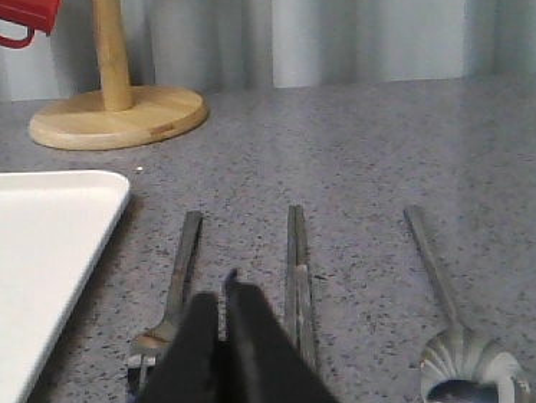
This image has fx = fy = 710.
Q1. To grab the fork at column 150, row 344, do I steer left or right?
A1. Left

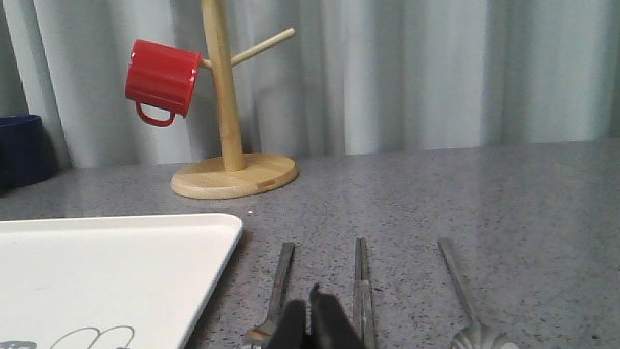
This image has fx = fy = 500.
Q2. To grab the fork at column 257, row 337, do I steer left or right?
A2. Left

